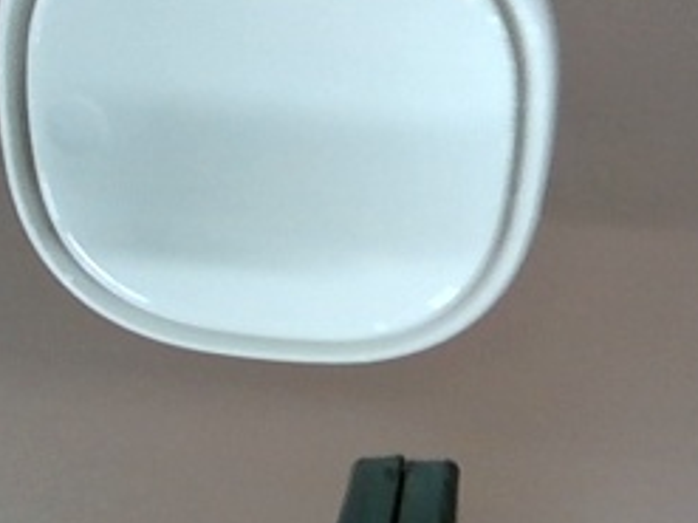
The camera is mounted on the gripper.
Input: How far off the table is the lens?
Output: The camera is at 0.365 m.
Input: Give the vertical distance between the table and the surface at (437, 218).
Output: It's 0.136 m up.
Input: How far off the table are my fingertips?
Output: The drop is 0.247 m.
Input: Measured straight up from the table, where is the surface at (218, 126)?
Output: Its height is 0.138 m.
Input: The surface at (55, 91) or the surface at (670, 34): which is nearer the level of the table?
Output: The surface at (670, 34) is lower.
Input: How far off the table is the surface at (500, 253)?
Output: It's 0.132 m up.
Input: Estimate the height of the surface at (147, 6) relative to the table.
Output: It's 0.137 m up.
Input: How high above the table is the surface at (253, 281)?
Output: Its height is 0.138 m.
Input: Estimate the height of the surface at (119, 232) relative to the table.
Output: Its height is 0.137 m.
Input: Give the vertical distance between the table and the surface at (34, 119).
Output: It's 0.137 m up.
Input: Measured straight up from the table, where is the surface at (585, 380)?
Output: Its height is 0.000 m.
